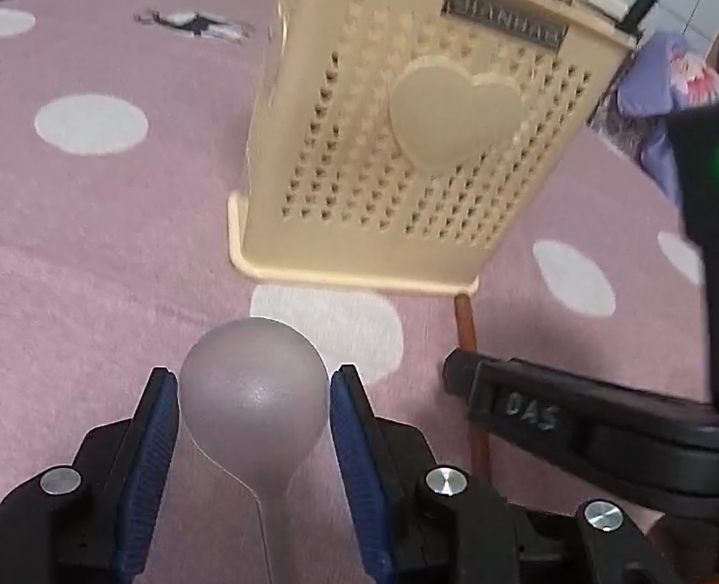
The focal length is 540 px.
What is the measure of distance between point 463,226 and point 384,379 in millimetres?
79

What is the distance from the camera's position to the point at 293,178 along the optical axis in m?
0.203

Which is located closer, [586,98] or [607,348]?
[586,98]

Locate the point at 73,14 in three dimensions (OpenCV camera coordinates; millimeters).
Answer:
(-241, -242, 370)

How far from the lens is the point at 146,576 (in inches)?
5.41

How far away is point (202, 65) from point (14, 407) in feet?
0.983

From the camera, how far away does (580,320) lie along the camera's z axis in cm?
30.4

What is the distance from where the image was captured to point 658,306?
351 millimetres

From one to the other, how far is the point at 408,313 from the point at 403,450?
163mm

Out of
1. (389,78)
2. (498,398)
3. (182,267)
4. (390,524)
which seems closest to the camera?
(390,524)

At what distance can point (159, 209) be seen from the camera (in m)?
0.246

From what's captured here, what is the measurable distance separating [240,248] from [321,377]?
0.128m

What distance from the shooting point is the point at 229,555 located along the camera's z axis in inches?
6.01

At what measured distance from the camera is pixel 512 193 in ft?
0.762

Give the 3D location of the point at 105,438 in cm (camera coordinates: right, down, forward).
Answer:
(-4.5, 2.8, 8.7)

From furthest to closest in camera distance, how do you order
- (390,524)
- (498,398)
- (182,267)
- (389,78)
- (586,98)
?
(182,267), (586,98), (389,78), (498,398), (390,524)

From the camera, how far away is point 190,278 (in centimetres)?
22.3

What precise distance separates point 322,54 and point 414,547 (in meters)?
0.147

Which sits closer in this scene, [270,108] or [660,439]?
[660,439]

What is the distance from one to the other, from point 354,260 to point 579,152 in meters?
0.361

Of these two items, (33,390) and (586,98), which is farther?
(586,98)

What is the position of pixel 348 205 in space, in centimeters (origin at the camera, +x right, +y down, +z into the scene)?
(-0.4, -3.6, 22.3)

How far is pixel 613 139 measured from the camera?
0.747 metres
